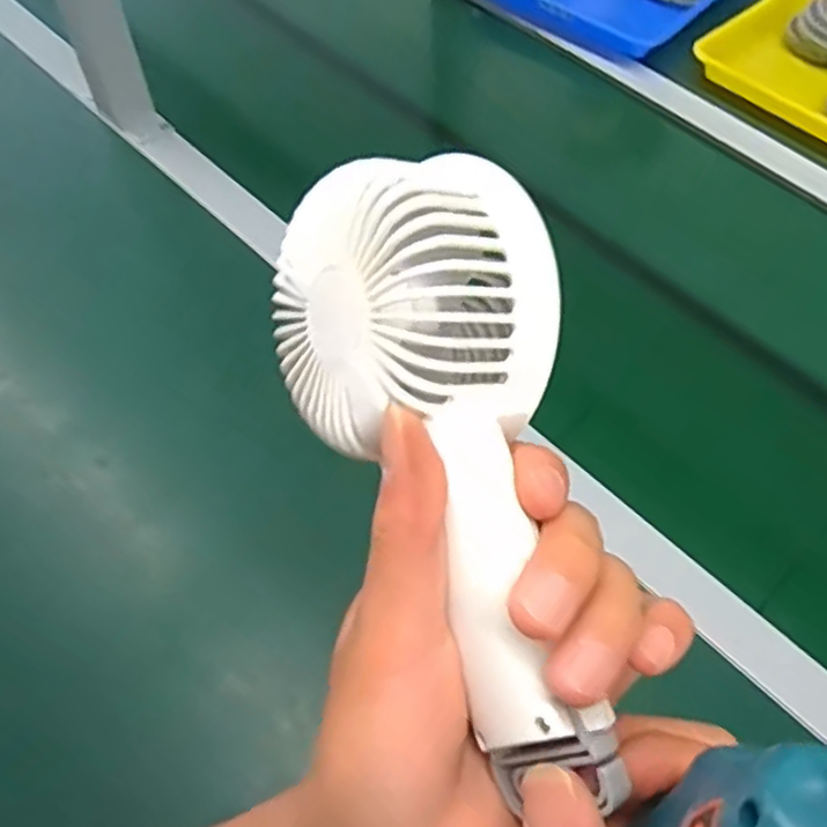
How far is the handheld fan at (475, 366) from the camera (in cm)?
20.2
